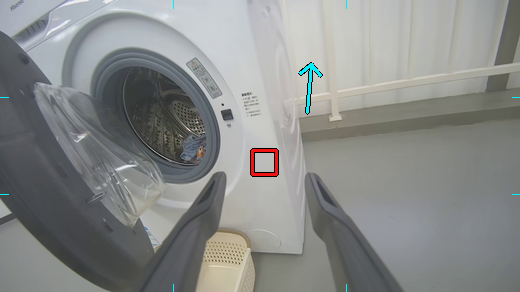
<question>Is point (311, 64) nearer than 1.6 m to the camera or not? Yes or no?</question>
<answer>yes</answer>
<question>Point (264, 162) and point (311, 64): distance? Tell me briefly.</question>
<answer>Point (264, 162) and point (311, 64) are 1.006 m apart.</answer>
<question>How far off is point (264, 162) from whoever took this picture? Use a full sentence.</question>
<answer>The distance from the camera to point (264, 162) comes out to 0.441 m.</answer>
